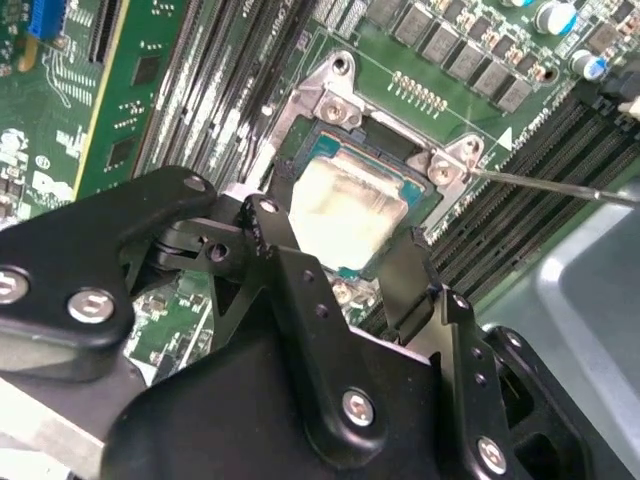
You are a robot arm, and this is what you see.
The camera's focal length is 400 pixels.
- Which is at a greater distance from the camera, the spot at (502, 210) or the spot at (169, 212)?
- The spot at (502, 210)
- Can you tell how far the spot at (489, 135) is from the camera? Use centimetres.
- 14.2 centimeters
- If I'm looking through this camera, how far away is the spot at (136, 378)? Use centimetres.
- 6.3 centimeters
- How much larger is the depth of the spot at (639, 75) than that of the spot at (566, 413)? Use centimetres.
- 2.4 centimeters
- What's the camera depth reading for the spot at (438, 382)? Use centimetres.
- 8.7 centimeters
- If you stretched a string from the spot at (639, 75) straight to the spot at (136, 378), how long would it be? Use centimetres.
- 15.0 centimeters
